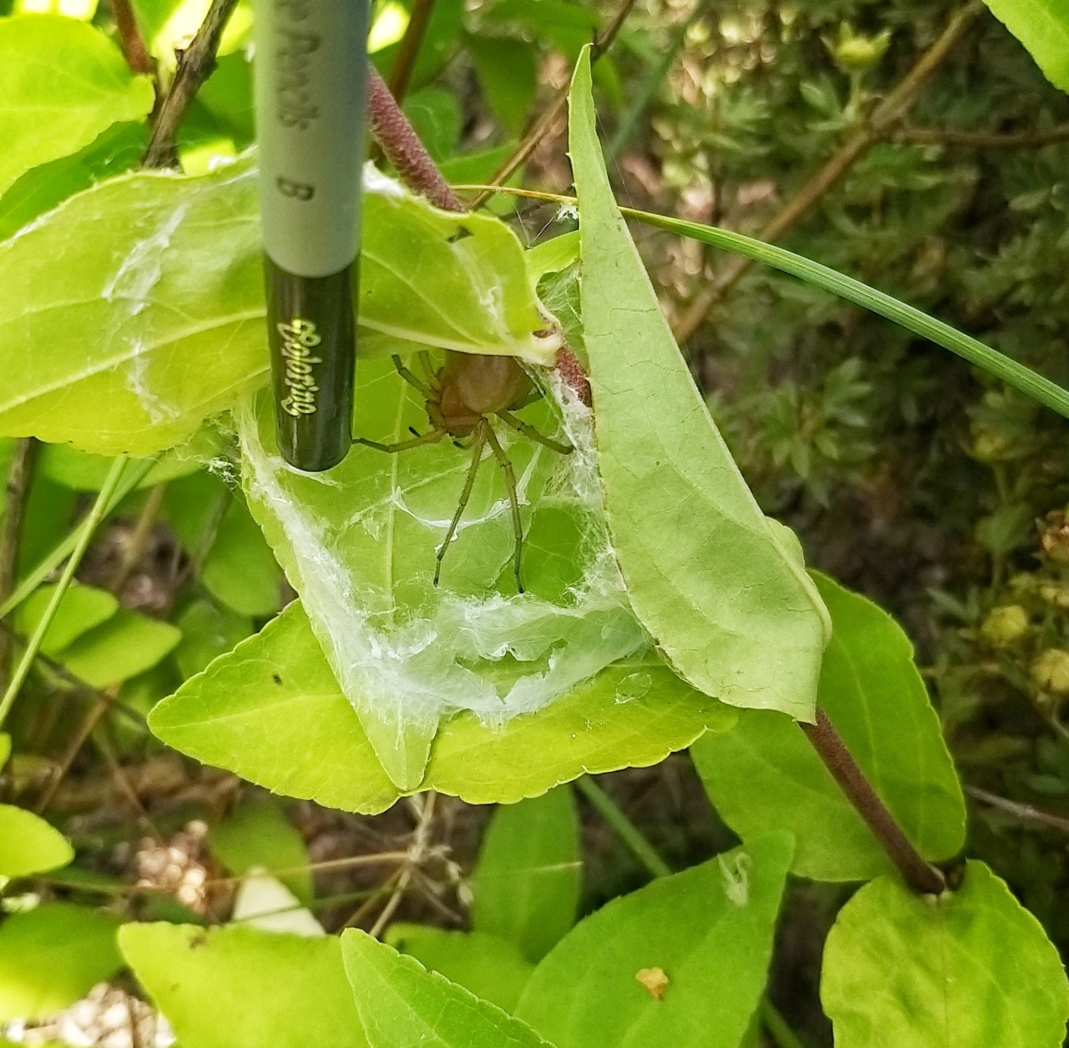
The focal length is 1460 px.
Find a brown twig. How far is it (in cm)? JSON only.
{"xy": [872, 807], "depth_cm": 13.5}
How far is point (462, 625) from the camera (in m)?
0.128
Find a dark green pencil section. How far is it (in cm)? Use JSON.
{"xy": [311, 365], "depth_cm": 10.0}
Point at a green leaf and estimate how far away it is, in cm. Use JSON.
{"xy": [682, 480], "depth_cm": 10.3}
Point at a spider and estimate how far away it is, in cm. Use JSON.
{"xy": [471, 419], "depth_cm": 12.5}
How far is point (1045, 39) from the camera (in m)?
0.119
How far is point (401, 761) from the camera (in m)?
0.122
